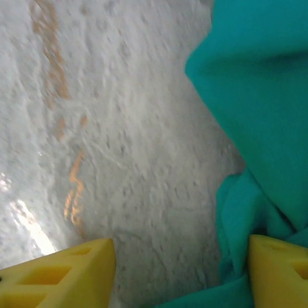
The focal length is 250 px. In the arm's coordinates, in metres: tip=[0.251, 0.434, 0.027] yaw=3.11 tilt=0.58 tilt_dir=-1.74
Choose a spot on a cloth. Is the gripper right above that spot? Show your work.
Cloth: pixel (292, 96)
Going straight down, the gripper lands at: (179, 246)
Error right in the image ≈ 0.034 m
Error up in the image ≈ 0.051 m
Image right, in the arm's axes = (cos(yaw), sin(yaw)) = (cos(3.11), sin(3.11)) = (-1.000, 0.032)
Image up, in the arm's axes = (-sin(yaw), cos(yaw)) = (-0.032, -1.000)
Move = error right × image right + error up × image up = 0.034 × (-1.000, 0.032) + 0.051 × (-0.032, -1.000) = (-0.036, -0.050) m
Target = tip + move = (0.251, 0.434) + (-0.036, -0.050) = (0.215, 0.384) m
Length of the move = √((-0.036)² + (-0.050)²) = 0.062 m
Lined up (within 0.02 m)? 0.062 ≥ 0.02, so no
